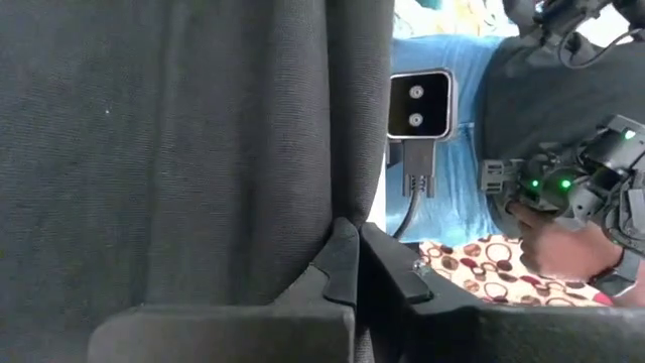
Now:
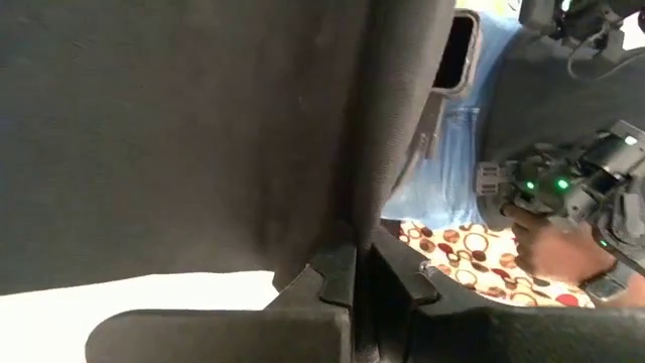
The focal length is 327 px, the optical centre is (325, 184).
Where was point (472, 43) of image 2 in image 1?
[450, 95]
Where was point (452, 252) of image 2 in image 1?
[476, 266]
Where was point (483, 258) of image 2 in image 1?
[509, 267]
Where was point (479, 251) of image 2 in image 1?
[503, 261]
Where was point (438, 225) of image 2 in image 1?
[457, 242]
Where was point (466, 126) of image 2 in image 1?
[465, 141]
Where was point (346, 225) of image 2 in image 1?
on the gripper
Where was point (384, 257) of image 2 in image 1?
on the gripper
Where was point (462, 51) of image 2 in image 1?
[442, 106]
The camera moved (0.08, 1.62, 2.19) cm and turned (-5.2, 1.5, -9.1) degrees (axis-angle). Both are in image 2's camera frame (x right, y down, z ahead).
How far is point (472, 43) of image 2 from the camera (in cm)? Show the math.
In image 1: (450, 95)
Lens distortion: small
Corrected for the turn = (450, 95) rotated by (5.2, -1.5, 9.1) degrees = (458, 84)
Disparity in y = 84 - 43 = 41 px
Pixels from centre = 84 - 184 = -100 px
Depth = (focal length × move down - pixels from centre × move ahead) / disparity = (327 × 1.62 - (-100) × 2.19) / 41 = (529.74 - (-219)) / 41 = 748.74 / 41 = 18.3 cm
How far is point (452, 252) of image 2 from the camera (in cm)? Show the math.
In image 1: (476, 266)
Lens distortion: small
Corrected for the turn = (476, 266) rotated by (5.2, -1.5, 9.1) degrees = (451, 256)
Disparity in y = 256 - 252 = 4 px, too small to triangulate
Depth ≈ 159.5 cm
